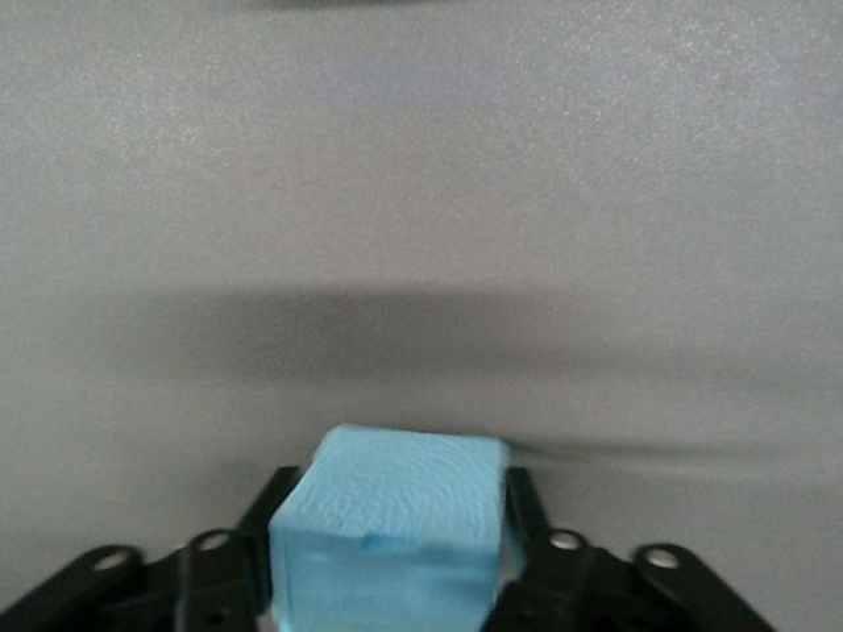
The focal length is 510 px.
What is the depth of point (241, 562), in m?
0.106
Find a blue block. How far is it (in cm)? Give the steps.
Position in the image: (385, 539)
Edge pixels: (270, 524), (499, 542)
Span in the image = √((499 − 270)² + (542 − 524)²) = 230 px
Real span ≈ 5.6 cm
Depth = focal length × real span / span in the image = 510 × 5.6 / 230 = 12.4 cm
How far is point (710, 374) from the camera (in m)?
0.158
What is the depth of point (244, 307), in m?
0.177
